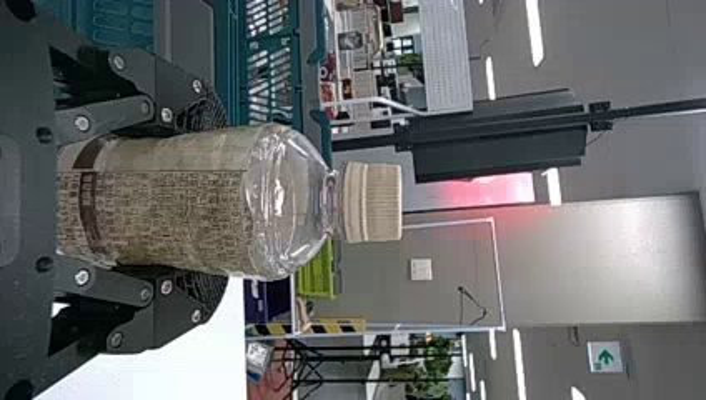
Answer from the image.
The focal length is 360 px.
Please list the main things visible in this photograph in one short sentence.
The photograph shows a bottle held by a black gripper, teal crates, ceiling lights, a green exit sign, a plant and a white-framed panel.
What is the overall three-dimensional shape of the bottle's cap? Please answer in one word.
Cylindrical
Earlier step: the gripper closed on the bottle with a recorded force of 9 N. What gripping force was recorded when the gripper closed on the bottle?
The recorded gripping force was 9 N.
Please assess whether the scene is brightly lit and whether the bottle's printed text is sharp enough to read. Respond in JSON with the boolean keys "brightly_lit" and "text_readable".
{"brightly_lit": true, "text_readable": false}
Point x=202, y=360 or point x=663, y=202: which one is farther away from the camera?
point x=663, y=202
